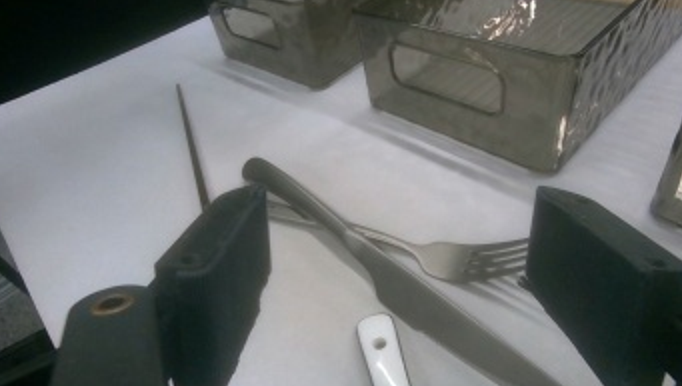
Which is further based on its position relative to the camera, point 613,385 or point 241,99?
point 241,99

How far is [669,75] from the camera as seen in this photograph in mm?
298

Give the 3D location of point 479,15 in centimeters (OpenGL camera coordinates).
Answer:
(12.6, 16.3, -38.8)

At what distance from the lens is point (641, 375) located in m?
0.070

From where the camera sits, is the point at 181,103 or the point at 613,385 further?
the point at 181,103

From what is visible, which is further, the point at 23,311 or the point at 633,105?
the point at 23,311

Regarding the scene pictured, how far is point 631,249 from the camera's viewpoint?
0.070 m

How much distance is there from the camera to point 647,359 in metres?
0.069

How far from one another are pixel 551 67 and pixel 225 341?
0.648 ft

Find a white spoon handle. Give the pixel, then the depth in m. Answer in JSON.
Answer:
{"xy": [387, 369], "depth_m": 0.179}

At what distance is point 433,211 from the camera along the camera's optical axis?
0.816 feet

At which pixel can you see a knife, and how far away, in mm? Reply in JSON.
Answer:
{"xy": [417, 299], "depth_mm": 208}

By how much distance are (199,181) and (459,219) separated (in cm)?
18.1

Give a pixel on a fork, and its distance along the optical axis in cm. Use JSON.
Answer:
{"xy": [457, 259], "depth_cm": 22.0}

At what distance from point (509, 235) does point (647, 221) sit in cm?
6.9

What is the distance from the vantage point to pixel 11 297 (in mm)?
1224

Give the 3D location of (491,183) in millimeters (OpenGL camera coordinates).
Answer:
(90, 6, -255)

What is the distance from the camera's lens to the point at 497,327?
192 millimetres

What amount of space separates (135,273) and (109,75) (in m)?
0.309

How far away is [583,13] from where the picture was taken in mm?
382
